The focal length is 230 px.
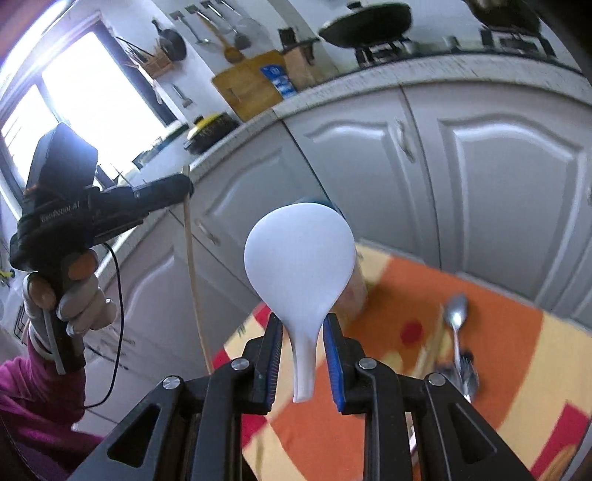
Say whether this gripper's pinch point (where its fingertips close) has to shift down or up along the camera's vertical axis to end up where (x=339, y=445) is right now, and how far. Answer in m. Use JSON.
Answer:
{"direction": "down", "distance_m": 0.182}

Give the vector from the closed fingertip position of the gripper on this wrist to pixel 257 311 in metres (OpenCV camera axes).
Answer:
(-0.080, 0.059, 0.304)

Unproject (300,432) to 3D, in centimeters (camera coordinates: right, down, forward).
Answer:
(0.3, 22.1, 23.8)

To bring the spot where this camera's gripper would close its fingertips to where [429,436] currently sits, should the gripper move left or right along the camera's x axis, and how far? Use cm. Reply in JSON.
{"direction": "right", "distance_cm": 3.8}

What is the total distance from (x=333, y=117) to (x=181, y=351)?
2.979 feet

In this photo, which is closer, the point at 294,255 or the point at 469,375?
the point at 294,255

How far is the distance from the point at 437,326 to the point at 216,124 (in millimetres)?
1019

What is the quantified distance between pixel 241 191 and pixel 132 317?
0.54 meters

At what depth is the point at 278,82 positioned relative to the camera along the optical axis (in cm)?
79.0

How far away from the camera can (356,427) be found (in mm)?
212

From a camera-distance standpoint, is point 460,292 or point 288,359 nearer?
point 460,292

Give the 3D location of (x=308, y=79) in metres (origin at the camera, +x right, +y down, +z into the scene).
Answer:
(0.046, -0.812, 0.769)

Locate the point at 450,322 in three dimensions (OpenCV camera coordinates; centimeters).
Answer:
(18.4, 7.2, 22.5)

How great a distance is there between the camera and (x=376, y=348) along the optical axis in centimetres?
27.2

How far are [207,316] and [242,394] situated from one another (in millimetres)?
750

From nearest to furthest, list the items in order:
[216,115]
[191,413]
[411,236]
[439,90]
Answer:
1. [191,413]
2. [439,90]
3. [411,236]
4. [216,115]

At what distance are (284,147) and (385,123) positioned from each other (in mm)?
384

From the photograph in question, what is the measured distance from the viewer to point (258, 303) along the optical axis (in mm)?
856

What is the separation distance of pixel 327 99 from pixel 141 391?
116.4 centimetres

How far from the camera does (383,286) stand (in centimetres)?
32.8

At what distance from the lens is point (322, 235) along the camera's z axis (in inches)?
4.52

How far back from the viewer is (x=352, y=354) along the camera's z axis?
8.2 cm

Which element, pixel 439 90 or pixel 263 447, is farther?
pixel 439 90

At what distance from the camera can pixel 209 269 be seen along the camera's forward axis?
2.296 ft

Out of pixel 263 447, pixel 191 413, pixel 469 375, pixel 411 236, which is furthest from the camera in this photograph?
pixel 411 236

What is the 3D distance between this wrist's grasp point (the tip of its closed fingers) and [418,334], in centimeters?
20.3

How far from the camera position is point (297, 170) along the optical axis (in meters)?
0.77
